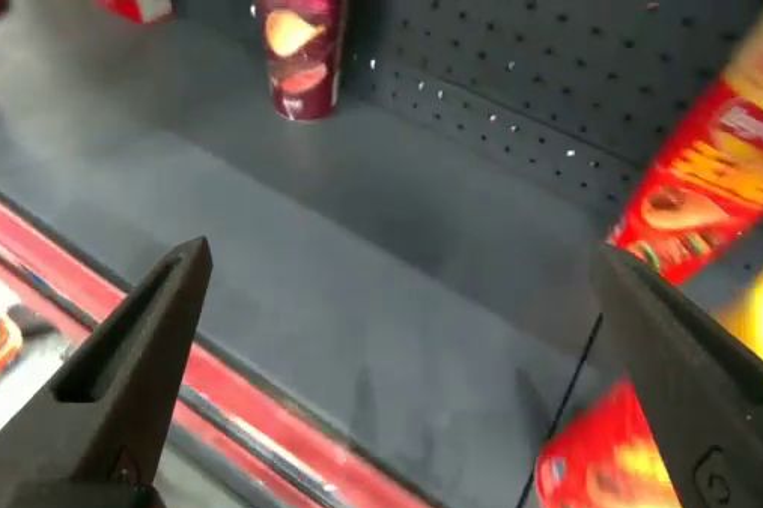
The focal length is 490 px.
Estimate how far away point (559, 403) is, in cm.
33.5
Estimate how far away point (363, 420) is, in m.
0.322
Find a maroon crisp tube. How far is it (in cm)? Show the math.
Pixel: (304, 51)
Endpoints: (268, 60), (339, 60)
Size in pixels = 339 − 268 = 71 px
Actual size ≈ 6.3 cm
Depth = focal length × actual size / size in pixels = 490 × 6.3 / 71 = 43.5 cm
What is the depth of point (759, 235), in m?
0.401
